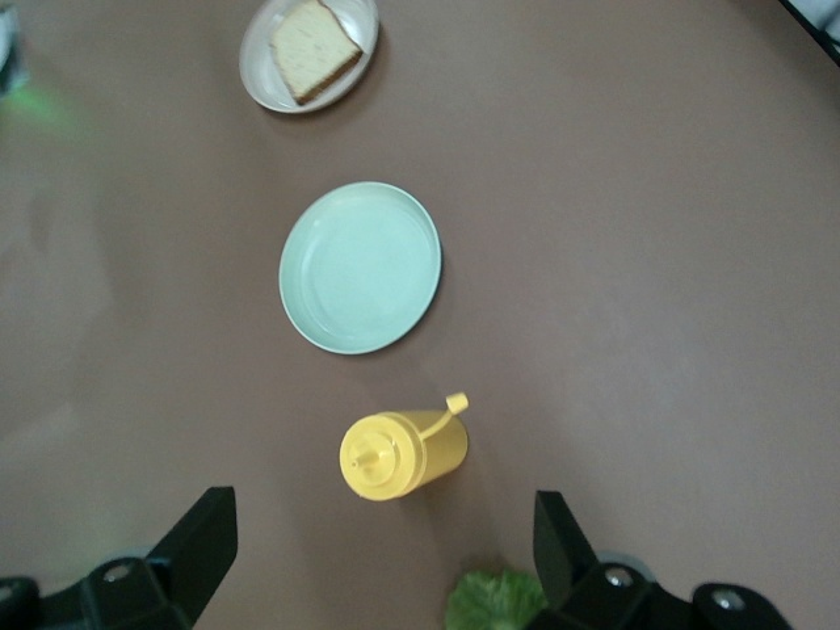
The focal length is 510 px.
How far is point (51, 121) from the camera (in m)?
0.836
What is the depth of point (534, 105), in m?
0.564
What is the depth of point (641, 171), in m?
0.513
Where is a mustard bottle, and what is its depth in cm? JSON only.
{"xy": [400, 453], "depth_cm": 36.9}
